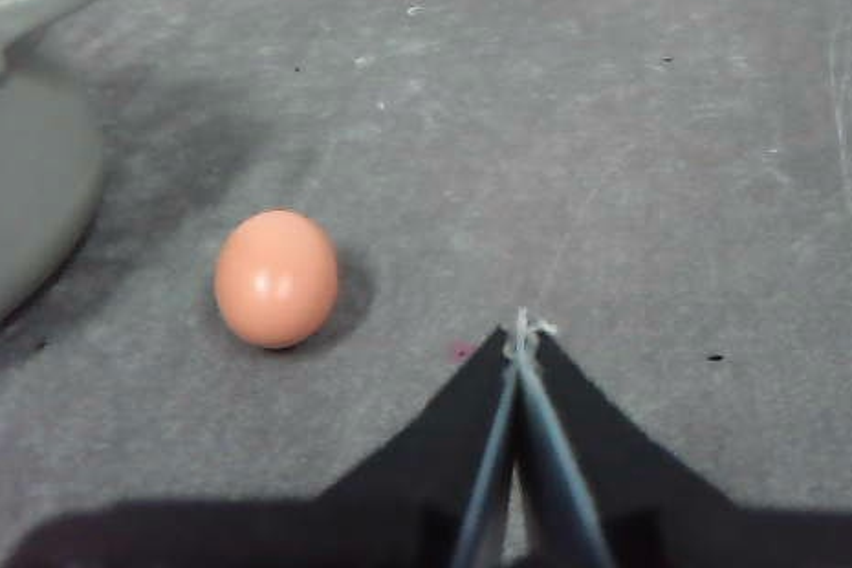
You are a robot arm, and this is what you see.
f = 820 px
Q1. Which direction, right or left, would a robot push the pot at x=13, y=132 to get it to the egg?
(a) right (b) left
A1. (a) right

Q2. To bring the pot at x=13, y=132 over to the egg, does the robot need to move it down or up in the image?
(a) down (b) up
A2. (a) down

